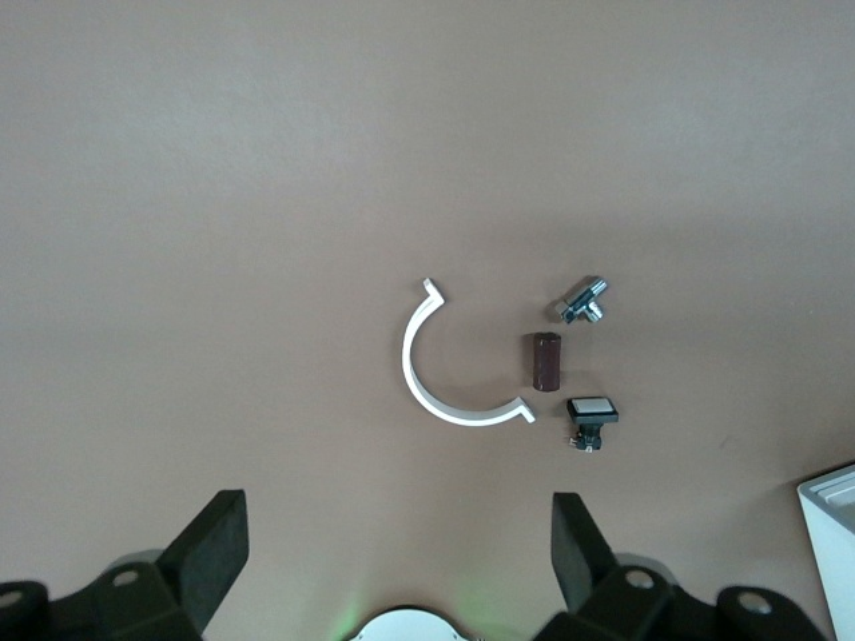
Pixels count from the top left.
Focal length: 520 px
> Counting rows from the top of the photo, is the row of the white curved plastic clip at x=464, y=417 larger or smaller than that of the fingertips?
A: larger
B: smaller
B
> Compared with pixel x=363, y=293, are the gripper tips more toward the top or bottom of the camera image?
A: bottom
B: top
A
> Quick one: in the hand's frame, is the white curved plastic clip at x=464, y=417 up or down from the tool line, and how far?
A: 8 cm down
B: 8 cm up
A
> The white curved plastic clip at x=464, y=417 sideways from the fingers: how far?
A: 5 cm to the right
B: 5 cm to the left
A
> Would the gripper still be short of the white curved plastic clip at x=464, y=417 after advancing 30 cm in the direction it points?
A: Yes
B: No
A
